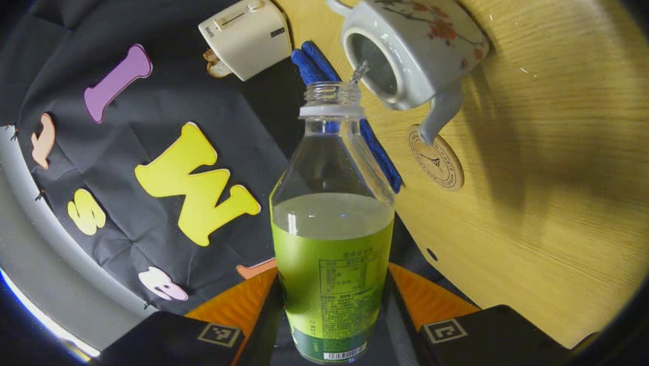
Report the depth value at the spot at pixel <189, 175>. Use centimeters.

58.7 centimeters

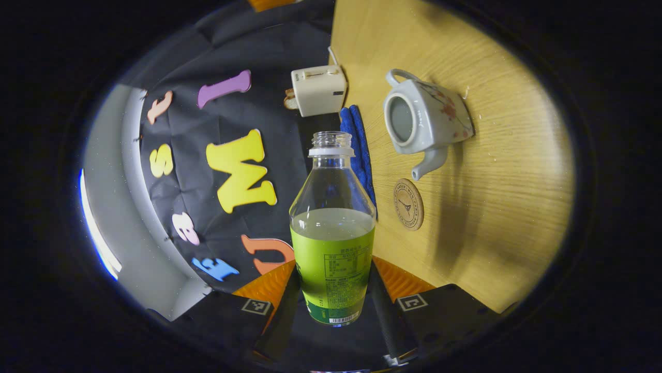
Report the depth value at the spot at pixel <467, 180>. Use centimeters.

14.2 centimeters

